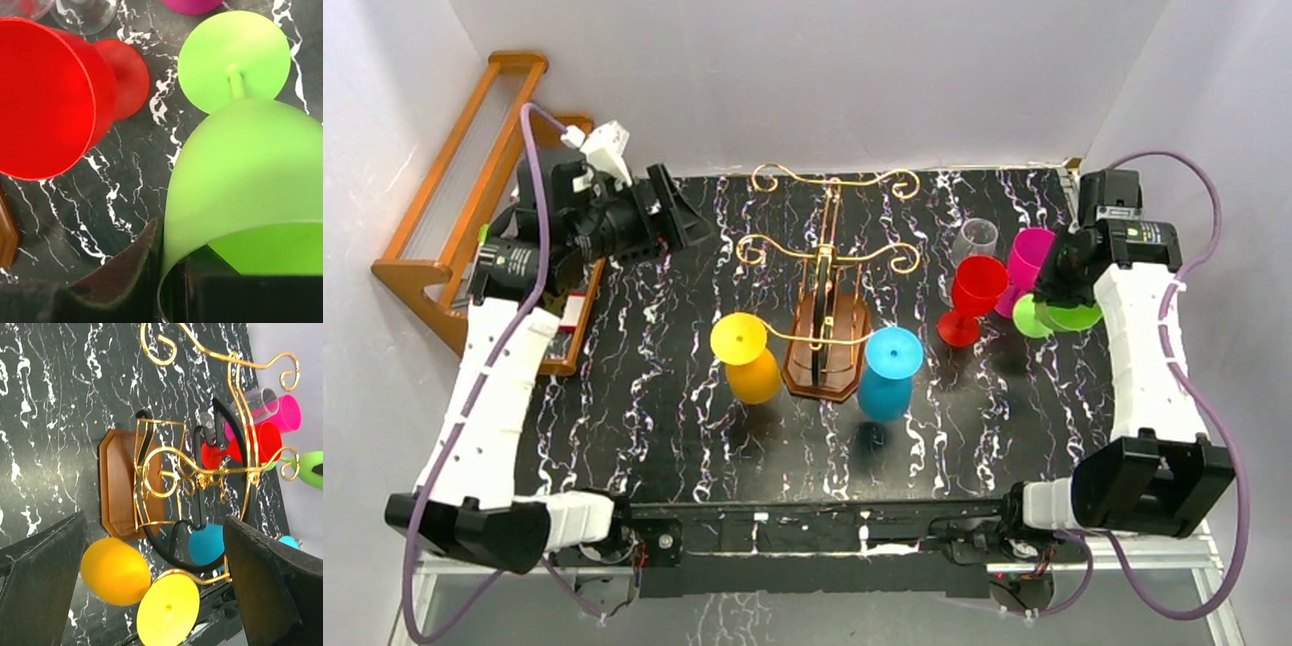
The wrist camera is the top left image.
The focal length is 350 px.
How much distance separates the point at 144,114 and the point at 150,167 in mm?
55

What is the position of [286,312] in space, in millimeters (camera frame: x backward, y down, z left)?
(-30, 14, -11)

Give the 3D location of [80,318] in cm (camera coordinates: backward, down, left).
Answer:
(-4.3, 1.9, 1.0)

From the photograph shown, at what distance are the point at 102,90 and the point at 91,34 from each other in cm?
15.8

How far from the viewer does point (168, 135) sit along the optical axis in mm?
353

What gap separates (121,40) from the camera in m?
0.335

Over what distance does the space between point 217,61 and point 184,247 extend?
6.18 inches

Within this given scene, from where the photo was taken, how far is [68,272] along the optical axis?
1.400ft

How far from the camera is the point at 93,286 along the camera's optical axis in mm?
77

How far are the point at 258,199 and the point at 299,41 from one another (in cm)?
25.7

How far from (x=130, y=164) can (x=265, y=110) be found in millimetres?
250

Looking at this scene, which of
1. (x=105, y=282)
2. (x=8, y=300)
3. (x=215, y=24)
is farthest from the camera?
(x=215, y=24)

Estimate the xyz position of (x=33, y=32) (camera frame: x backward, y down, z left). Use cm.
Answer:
(-20.2, -7.0, 7.0)

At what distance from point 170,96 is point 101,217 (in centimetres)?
15.5

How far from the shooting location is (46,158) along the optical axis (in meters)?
0.225

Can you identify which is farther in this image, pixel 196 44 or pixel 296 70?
pixel 296 70

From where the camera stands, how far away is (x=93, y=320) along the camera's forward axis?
0.044 meters

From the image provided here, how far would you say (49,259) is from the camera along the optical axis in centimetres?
42.6

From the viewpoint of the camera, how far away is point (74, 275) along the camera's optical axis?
0.426 metres

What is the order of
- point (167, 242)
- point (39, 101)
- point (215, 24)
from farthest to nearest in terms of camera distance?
1. point (39, 101)
2. point (215, 24)
3. point (167, 242)

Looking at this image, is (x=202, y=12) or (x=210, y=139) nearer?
(x=210, y=139)

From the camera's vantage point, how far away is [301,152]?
0.107m

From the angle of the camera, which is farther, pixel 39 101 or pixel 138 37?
pixel 138 37
